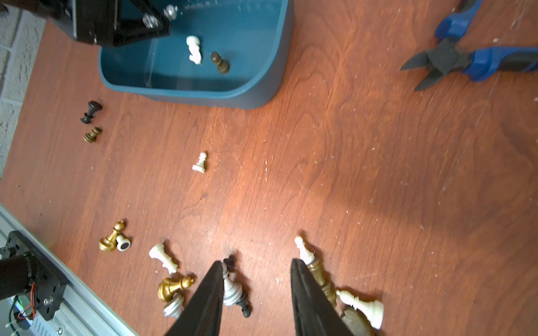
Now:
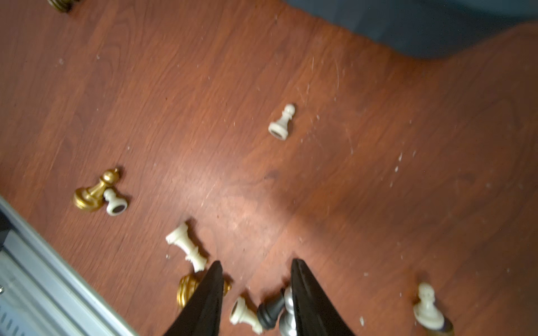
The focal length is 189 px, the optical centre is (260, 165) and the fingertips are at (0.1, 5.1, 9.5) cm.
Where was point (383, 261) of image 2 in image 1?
[276, 231]
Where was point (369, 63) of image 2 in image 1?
[237, 118]
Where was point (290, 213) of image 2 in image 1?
[218, 216]
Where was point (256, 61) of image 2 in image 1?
[184, 135]
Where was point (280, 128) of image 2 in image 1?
[198, 167]
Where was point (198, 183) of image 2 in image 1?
[167, 215]
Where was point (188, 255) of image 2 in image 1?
[164, 264]
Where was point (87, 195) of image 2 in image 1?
[107, 241]
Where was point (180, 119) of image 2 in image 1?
[152, 179]
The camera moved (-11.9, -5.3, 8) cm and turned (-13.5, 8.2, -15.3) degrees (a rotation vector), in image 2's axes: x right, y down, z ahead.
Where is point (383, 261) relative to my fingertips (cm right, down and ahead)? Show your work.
Match in image 1: (276, 231)
Lens distortion: small
Corrected for the turn = (276, 231) rotated by (13.5, -8.2, 15.3) degrees = (238, 183)
Disparity in x = 238 - 383 = -145 px
Pixels from centre = 238 - 260 = -22 px
Depth = (focal length * move right - pixels from centre * move ahead) / disparity = (189 * (-11.9) - (-22) * 8) / (-145) = (-2249.1 - (-176)) / (-145) = -2073.1 / (-145) = 14.3 cm
Right of the camera: about 9.4 cm
Down from the camera: about 6.8 cm
Offset = (right, down, depth) - fingertips = (9.4, 6.8, 14.3) - (0.1, 5.1, 9.5) = (9.3, 1.7, 4.8) cm
Would the fingertips close on that exact spot? no
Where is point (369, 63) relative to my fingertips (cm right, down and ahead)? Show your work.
Match in image 1: (237, 118)
Lens distortion: small
Corrected for the turn = (237, 118) rotated by (13.5, -8.2, 15.3) degrees = (227, 56)
Disparity in x = 227 - 369 = -142 px
Pixels from centre = 227 - 260 = -33 px
Depth = (focal length * move right - pixels from centre * move ahead) / disparity = (189 * (-11.9) - (-33) * 8) / (-142) = (-2249.1 - (-264)) / (-142) = -1985.1 / (-142) = 14.0 cm
Right of the camera: about 8.1 cm
Down from the camera: about -7.1 cm
Offset = (right, down, depth) - fingertips = (8.1, -7.1, 14.0) - (0.1, 5.1, 9.5) = (8.0, -12.2, 4.5) cm
Would the fingertips close on that exact spot? no
